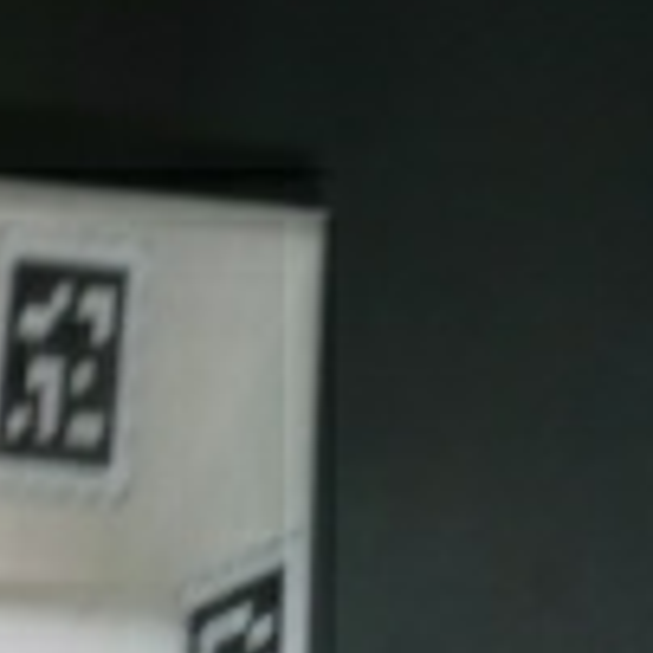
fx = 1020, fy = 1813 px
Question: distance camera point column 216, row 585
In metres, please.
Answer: 0.176

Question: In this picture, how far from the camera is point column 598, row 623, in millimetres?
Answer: 194

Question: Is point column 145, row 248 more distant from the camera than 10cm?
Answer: yes

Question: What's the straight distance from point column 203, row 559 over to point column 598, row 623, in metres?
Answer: 0.076

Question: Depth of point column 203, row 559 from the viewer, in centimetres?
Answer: 17.5

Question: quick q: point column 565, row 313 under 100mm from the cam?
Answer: no

